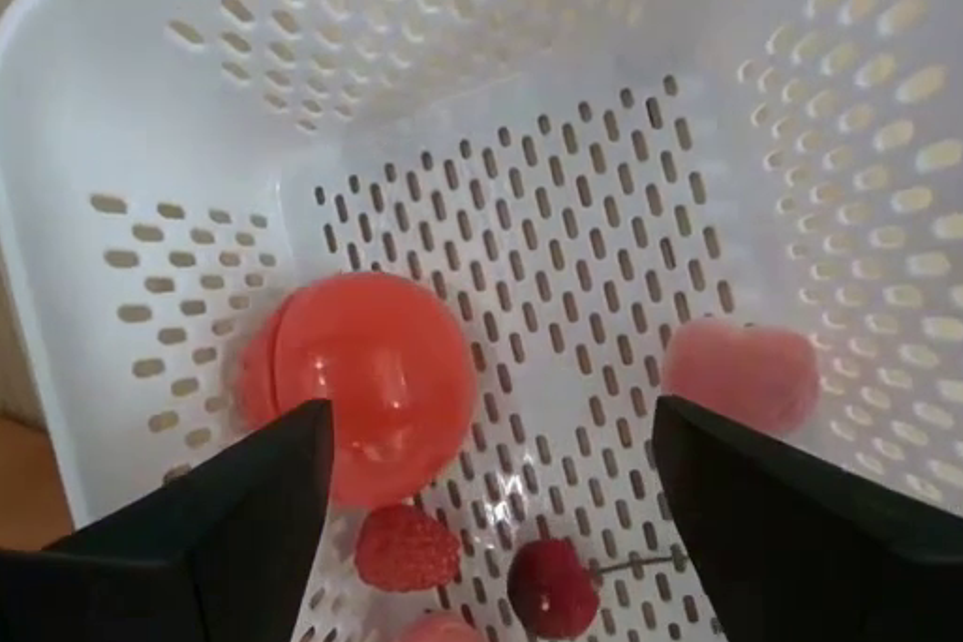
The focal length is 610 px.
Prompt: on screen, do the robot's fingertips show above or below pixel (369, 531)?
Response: above

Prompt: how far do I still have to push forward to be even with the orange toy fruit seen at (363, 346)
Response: roughly 0.7 inches

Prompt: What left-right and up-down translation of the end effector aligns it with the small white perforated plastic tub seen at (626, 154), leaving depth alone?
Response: right by 1.4 inches and up by 1.6 inches

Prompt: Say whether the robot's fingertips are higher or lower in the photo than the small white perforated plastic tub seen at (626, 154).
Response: lower

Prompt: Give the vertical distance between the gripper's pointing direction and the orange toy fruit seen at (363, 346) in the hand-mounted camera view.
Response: up by 0.3 inches

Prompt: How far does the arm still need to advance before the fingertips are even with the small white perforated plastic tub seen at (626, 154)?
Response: roughly 2.6 inches

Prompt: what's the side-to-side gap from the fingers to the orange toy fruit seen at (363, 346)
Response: left by 1.1 inches

